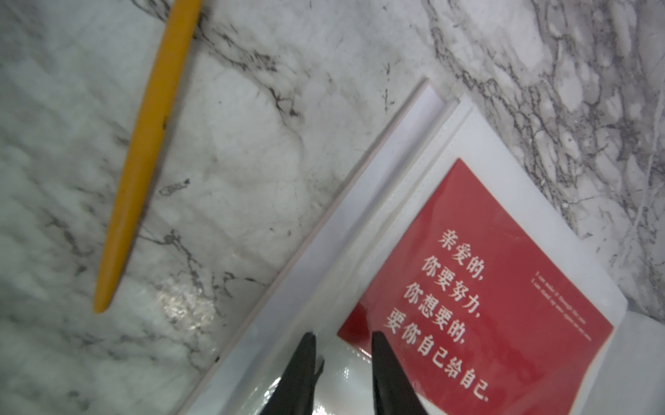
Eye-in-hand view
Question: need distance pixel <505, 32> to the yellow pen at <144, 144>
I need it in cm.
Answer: 17.5 cm

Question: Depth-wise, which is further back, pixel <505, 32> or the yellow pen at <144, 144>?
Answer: pixel <505, 32>

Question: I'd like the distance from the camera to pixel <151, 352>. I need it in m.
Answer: 0.084 m

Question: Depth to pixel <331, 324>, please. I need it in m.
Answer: 0.095 m

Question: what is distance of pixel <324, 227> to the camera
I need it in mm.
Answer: 99 mm

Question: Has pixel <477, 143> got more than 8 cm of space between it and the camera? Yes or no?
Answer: yes

